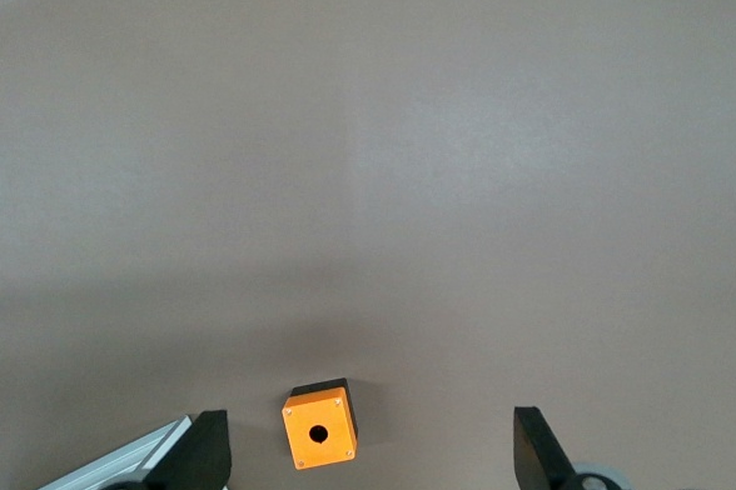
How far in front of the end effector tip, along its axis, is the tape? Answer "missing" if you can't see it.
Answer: missing
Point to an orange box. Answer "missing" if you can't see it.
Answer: x=318, y=428
